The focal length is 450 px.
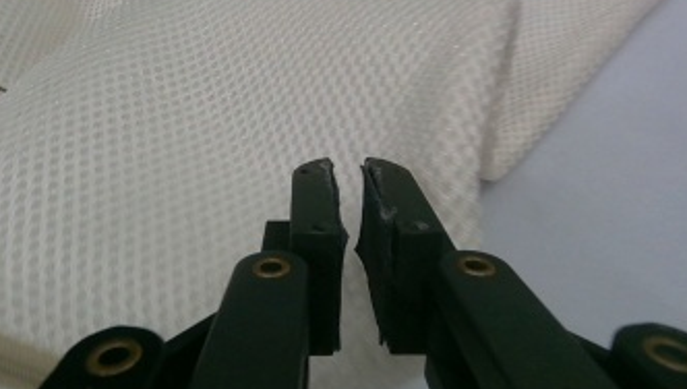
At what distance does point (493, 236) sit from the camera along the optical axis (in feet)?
0.596

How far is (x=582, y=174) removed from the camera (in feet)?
0.633

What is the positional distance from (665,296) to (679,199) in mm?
42

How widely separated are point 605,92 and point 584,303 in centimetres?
10.3

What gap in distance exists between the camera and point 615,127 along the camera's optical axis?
203mm

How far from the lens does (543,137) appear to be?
20.3cm

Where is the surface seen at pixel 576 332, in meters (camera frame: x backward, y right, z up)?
(-0.164, 0.082, -0.049)

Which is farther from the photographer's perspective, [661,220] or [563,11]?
[563,11]

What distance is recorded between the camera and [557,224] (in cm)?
18.3

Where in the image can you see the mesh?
(195, 143)

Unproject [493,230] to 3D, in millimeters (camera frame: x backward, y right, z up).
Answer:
(-183, 60, -14)

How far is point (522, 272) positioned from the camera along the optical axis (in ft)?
0.574

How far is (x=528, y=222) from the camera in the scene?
0.604ft

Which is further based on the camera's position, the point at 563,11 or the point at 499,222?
the point at 563,11

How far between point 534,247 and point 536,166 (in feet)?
0.123

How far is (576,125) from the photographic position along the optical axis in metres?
0.205

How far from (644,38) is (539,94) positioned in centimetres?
6.5
